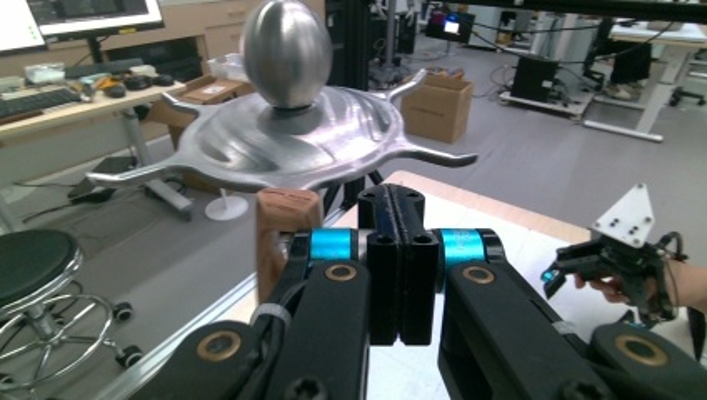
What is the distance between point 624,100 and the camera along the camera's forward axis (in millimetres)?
3192

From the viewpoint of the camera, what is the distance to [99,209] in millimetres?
1839

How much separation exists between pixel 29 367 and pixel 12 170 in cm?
128.0

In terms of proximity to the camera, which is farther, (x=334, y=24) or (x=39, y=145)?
(x=334, y=24)

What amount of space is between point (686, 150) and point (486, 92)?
152.8 centimetres

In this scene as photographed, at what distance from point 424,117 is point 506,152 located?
0.585 m

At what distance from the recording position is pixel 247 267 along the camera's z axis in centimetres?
151.1

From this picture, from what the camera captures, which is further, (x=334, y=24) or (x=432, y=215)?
(x=334, y=24)

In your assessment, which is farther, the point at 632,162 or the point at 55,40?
the point at 632,162

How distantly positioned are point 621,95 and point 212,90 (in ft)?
11.357

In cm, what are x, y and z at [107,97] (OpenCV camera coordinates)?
(-91.3, -37.8, 133.2)

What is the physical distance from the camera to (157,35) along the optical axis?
2282 millimetres

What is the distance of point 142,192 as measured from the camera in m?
1.965

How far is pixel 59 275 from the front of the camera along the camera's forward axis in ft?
3.052

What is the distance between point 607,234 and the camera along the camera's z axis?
1.392ft

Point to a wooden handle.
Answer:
(280, 227)

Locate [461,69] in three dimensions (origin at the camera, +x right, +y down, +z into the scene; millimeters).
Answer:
(1087, -1323, 3663)

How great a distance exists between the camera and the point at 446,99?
234.2 centimetres
